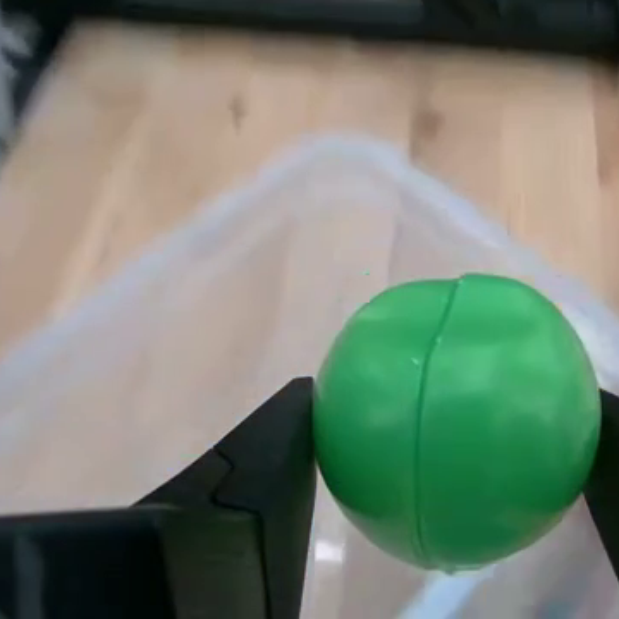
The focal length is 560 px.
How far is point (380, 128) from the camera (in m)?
0.280
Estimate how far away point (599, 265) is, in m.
0.243
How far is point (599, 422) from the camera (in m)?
0.091
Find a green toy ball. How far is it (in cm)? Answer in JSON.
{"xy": [456, 401], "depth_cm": 7.7}
